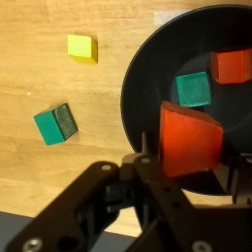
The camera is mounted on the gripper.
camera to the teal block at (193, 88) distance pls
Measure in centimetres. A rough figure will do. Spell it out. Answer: Twenty-five centimetres.
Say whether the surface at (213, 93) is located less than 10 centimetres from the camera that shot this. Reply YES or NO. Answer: NO.
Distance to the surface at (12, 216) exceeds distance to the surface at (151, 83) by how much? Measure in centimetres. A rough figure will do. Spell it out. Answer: Eighteen centimetres.
